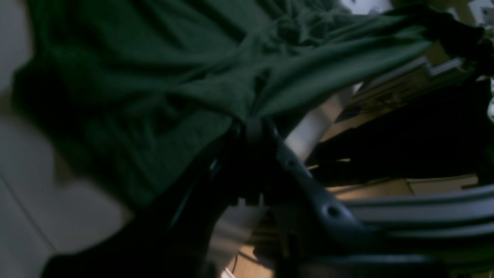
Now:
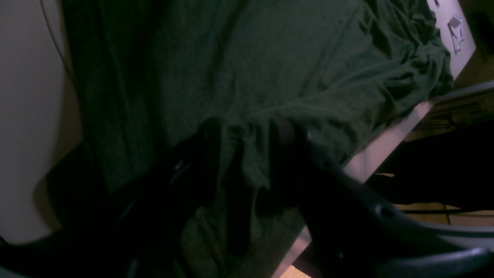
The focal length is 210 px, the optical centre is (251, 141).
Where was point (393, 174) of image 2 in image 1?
[349, 159]
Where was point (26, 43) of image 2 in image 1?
out of view
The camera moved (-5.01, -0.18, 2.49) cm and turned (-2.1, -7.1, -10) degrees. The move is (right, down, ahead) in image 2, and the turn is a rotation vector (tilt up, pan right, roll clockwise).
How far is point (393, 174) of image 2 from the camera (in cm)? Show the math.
Same point in image 1: (349, 159)
Lens distortion: small
With the camera's turn undone = (349, 159) rotated by (2.1, 7.1, 10) degrees = (378, 172)
Disparity in x = 378 - 393 = -15 px
Pixels from centre = 378 - 251 = 127 px
Depth = (focal length * move right - pixels from centre * move ahead) / disparity = (210 * (-5.01) - 127 * 2.49) / (-15) = (-1052.1 - 316.23) / (-15) = -1368.33 / (-15) = 91.2 cm
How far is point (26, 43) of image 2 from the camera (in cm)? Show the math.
Same point in image 1: out of view, so can't triangulate
Depth by eye ≈ 10.8 cm
